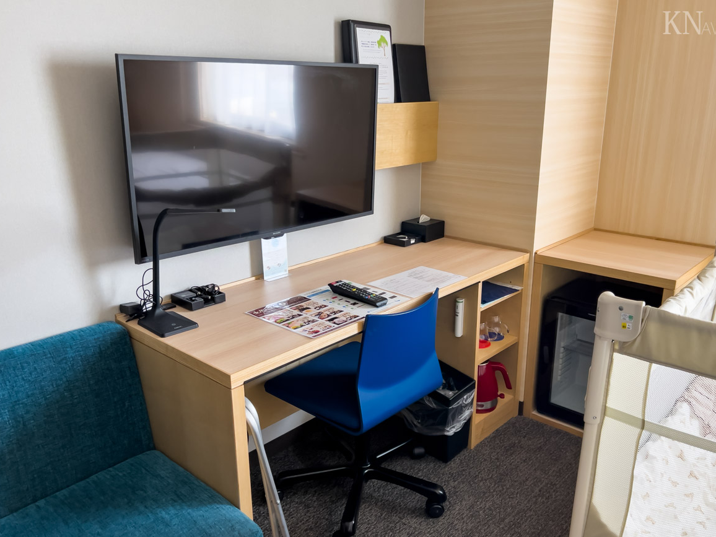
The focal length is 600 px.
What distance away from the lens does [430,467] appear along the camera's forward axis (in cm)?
235

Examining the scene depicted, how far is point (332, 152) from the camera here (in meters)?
2.25

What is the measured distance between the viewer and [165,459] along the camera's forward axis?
5.93 feet

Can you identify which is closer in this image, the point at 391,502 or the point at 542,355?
the point at 391,502

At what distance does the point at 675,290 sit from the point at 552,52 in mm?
1024

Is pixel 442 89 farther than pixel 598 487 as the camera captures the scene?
Yes

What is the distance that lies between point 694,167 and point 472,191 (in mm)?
974

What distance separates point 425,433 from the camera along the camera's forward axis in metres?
2.37

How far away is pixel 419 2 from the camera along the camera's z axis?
8.71 ft

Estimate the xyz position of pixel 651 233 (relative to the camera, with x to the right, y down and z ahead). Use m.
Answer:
(1.38, -0.17, 2.77)

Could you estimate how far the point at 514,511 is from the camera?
209 centimetres

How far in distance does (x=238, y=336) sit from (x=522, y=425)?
4.96ft

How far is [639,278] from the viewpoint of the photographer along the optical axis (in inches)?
88.6

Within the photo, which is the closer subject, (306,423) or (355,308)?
(355,308)

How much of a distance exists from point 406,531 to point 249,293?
3.18 feet

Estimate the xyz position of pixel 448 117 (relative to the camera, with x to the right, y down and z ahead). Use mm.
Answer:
(411, -683, 2691)

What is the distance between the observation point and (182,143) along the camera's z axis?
5.85 ft

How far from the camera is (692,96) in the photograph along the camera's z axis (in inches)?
100

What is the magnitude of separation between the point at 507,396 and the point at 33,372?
75.6 inches

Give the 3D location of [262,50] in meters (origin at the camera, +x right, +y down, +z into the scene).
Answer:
(-0.33, -0.77, 2.11)

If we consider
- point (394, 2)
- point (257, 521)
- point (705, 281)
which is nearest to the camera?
point (705, 281)

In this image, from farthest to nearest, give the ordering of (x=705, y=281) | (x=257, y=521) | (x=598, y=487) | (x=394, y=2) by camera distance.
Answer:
(x=394, y=2), (x=257, y=521), (x=705, y=281), (x=598, y=487)

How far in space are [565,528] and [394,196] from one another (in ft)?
5.00
